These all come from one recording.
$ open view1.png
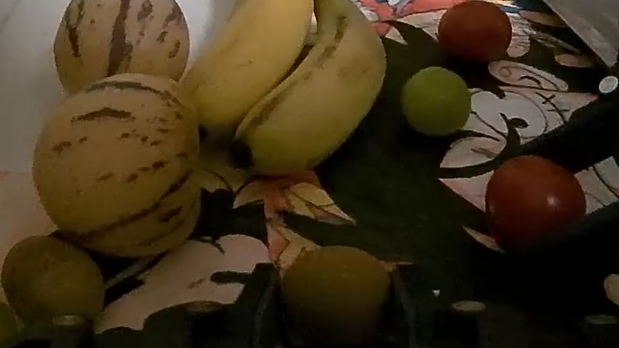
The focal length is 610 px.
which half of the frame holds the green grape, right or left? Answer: right
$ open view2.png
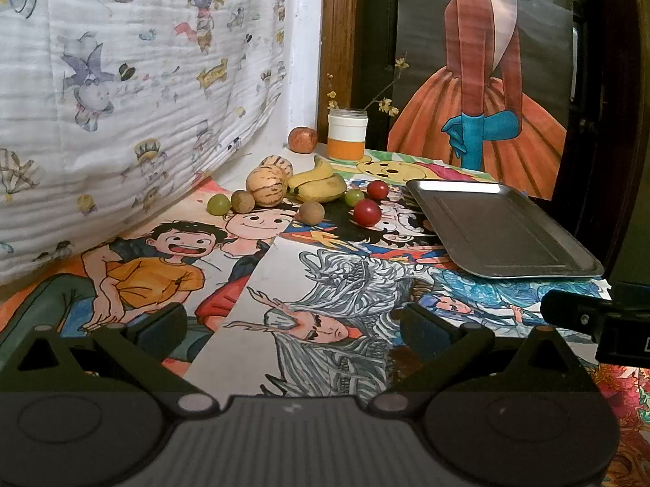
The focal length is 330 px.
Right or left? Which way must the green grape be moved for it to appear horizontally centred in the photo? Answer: right
